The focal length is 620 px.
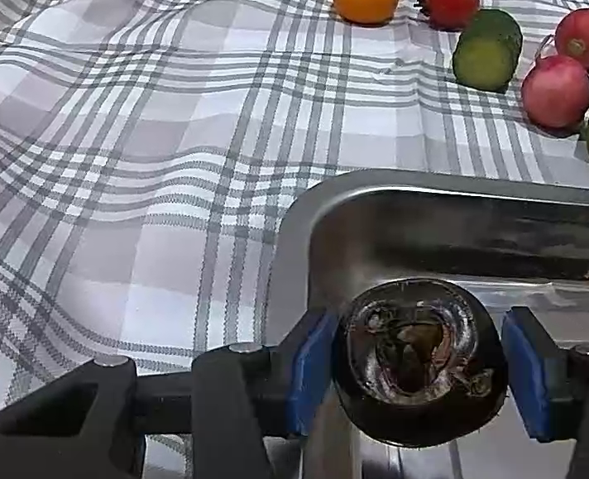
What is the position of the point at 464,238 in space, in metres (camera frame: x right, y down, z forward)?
(0.067, 0.000, 0.238)

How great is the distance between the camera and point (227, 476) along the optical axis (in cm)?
7.1

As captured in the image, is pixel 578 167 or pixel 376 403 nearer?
pixel 376 403

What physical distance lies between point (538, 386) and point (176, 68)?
271 millimetres

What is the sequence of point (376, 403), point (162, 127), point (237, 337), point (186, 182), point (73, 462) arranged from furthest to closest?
point (162, 127)
point (186, 182)
point (237, 337)
point (376, 403)
point (73, 462)

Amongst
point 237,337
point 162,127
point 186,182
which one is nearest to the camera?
point 237,337

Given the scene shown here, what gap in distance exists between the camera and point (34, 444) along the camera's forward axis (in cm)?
7.3

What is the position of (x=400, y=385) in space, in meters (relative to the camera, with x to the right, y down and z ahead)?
(0.023, 0.032, 0.133)

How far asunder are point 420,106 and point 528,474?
18.7 cm

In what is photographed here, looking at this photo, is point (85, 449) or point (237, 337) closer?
point (85, 449)

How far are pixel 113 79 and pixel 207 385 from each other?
0.256m

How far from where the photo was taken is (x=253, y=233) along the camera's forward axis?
0.779ft

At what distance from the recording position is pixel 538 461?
192 millimetres

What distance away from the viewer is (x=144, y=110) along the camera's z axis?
293 mm

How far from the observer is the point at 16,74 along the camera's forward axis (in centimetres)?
29.7

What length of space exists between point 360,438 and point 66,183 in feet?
0.518

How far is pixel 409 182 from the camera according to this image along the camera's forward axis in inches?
9.36

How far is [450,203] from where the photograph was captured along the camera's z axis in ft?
0.768

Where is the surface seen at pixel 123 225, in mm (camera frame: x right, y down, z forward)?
(-68, -4, 238)

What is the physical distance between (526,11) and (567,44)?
6.2cm

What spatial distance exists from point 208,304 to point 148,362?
3.1 centimetres

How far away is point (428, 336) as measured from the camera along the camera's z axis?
13.5 centimetres
